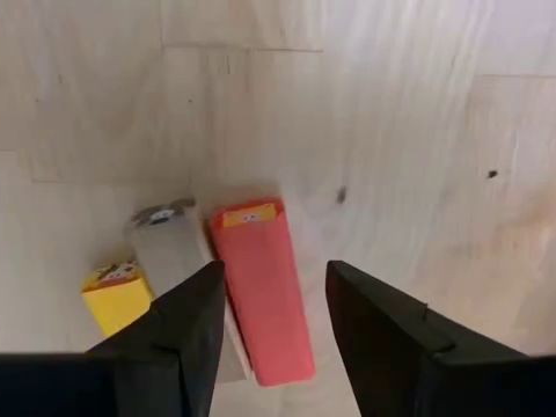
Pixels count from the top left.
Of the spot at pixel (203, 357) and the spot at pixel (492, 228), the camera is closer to the spot at pixel (203, 357).
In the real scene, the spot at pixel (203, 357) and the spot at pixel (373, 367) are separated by 0.035 metres, point to point.
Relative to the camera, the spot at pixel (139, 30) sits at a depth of 0.102 metres.
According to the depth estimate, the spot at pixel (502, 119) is 0.124 metres from the camera.
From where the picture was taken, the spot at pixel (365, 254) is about 0.140 metres away.
